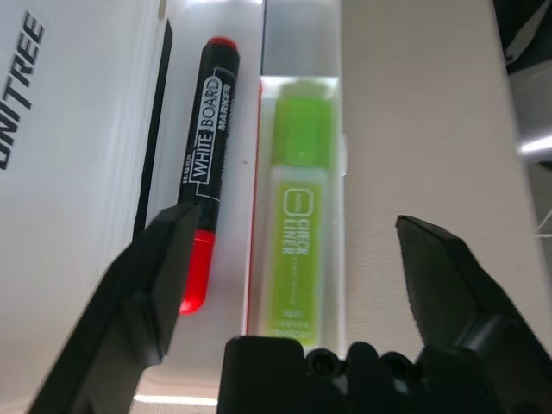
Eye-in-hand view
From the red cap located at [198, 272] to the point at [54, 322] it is 0.050 metres.
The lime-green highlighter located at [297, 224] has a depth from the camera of 0.137 metres.
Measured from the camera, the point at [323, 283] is 0.136 metres away.
